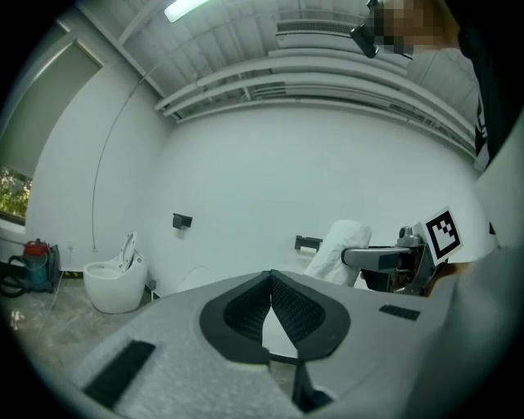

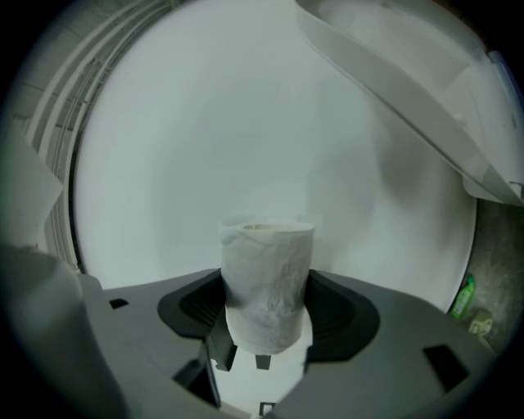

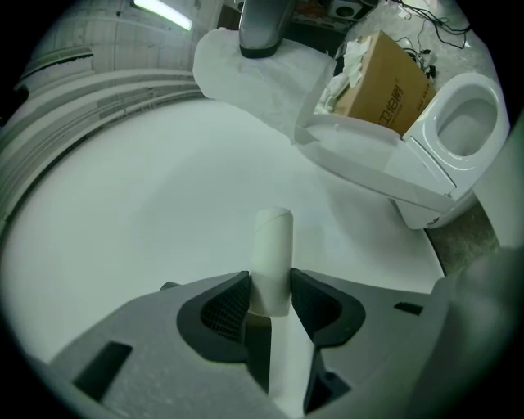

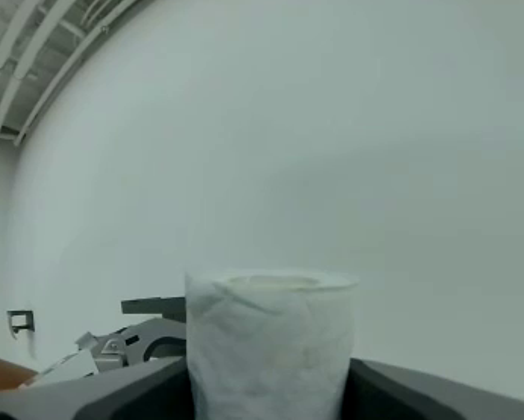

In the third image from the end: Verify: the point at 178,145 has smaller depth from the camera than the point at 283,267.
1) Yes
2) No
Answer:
2
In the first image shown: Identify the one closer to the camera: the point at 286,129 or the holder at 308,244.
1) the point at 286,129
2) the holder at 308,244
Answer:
2
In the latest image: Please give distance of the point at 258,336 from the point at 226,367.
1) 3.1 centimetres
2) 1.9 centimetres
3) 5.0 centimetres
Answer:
2
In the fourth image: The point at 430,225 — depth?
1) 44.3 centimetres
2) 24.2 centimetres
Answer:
2
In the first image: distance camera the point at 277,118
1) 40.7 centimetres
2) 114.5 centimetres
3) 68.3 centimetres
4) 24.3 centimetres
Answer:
2
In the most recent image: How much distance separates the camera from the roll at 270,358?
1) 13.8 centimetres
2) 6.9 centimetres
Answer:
2
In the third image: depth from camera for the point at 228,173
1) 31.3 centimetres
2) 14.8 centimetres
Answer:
1
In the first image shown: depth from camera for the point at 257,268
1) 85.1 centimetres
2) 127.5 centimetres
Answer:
1
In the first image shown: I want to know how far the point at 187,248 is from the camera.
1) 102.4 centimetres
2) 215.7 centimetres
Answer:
1
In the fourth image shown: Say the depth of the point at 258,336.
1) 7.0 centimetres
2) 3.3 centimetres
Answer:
1
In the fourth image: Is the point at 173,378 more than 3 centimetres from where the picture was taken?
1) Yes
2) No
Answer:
1
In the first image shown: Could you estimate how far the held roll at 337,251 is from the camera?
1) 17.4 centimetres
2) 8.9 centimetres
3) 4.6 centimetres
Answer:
1
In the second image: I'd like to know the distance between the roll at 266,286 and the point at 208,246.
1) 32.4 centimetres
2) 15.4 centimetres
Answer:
2
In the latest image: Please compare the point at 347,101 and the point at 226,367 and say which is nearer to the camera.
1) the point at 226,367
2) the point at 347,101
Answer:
1
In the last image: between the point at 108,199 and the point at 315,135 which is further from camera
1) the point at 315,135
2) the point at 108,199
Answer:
2
